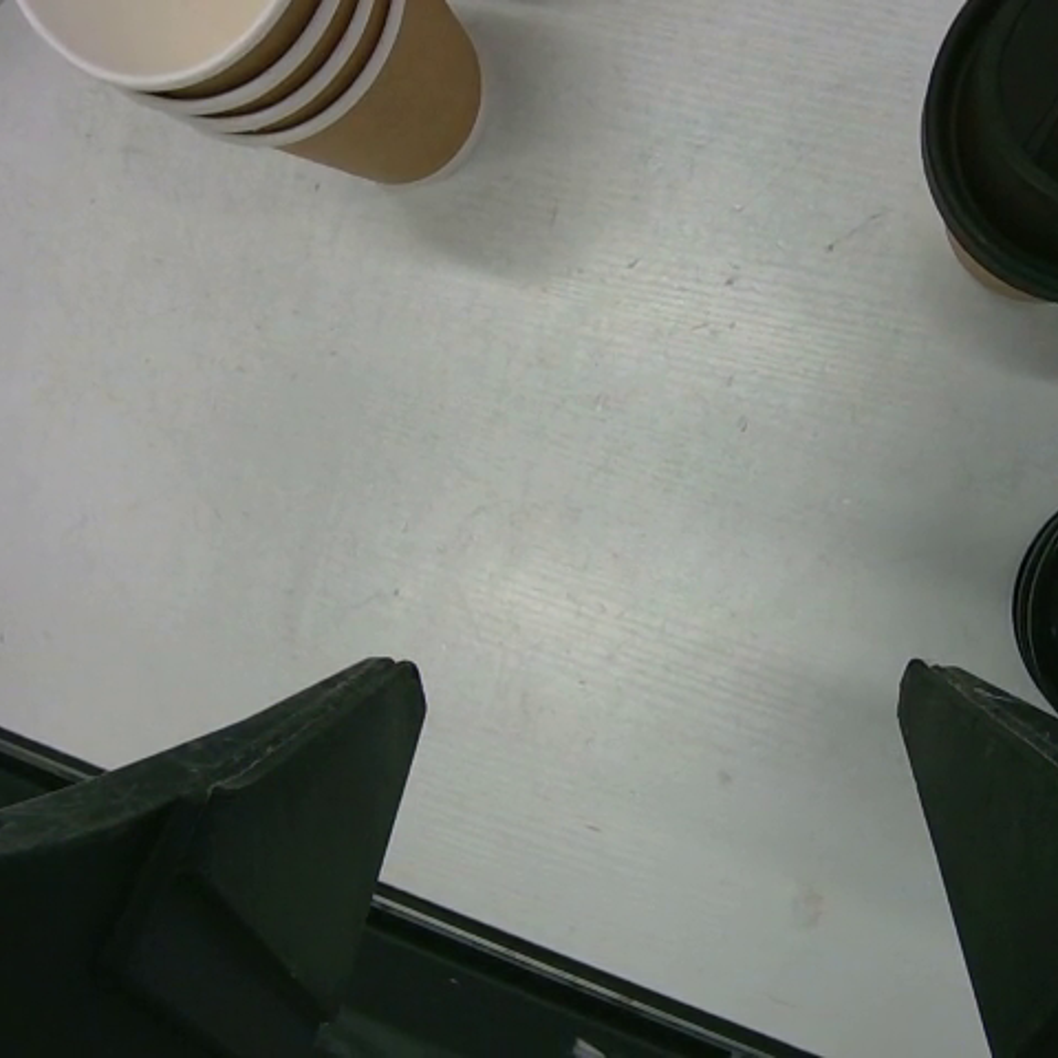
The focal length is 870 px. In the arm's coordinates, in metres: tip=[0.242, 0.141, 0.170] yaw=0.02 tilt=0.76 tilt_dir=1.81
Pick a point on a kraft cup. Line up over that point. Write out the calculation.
Kraft cup: pixel (144, 45)
Spot straight below the gripper: (744, 518)
Offset right in the image ~ -0.137 m
Offset up in the image ~ 0.126 m
Image right, in the arm's axes = (cos(yaw), sin(yaw)) = (cos(0.02), sin(0.02)) = (1.000, 0.020)
Image up, in the arm's axes = (-sin(yaw), cos(yaw)) = (-0.020, 1.000)
Move = offset right * image right + offset up * image up = -0.137 * (1.000, 0.020) + 0.126 * (-0.020, 1.000) = (-0.140, 0.123) m
Target = tip + move = (0.242, 0.141) + (-0.140, 0.123) = (0.102, 0.264) m
Distance to move = sqrt((-0.140)**2 + 0.123**2) = 0.186 m
Already lined up (within 0.02 m)? 0.186 >= 0.02, so no
